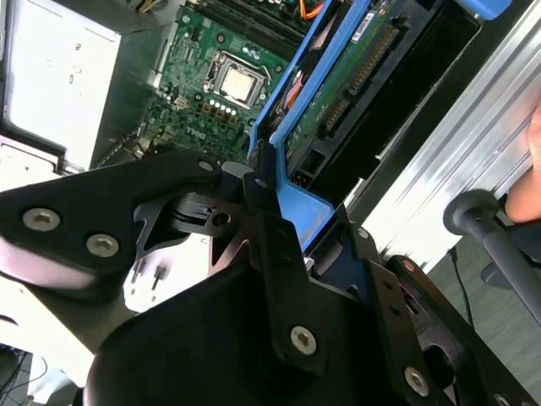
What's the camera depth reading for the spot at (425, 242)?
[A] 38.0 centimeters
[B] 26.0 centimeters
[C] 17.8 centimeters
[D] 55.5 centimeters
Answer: D
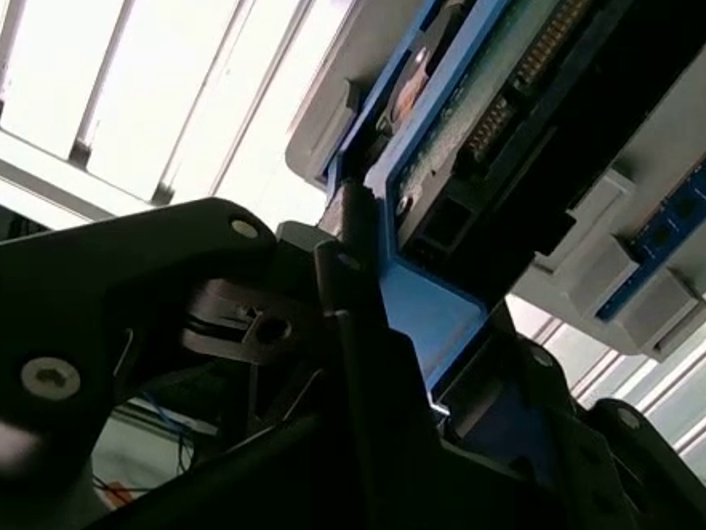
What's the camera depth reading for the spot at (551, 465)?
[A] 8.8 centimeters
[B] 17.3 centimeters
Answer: A
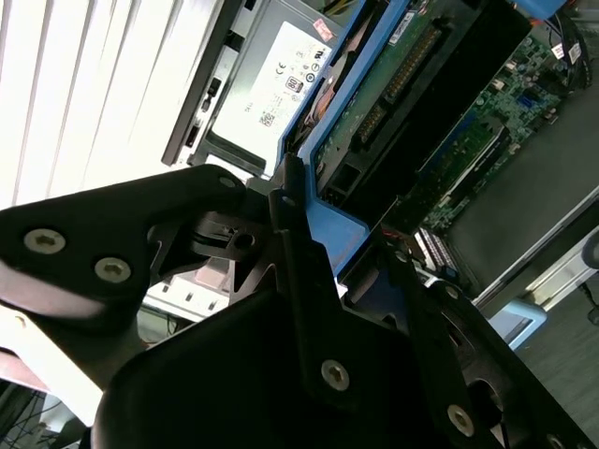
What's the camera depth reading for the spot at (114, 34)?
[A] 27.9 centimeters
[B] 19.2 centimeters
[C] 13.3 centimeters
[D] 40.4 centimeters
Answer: D
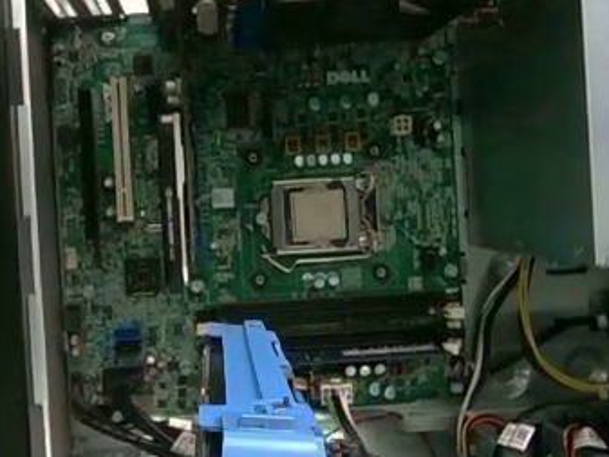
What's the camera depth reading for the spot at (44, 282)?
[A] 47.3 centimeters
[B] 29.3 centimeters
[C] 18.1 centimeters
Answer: B
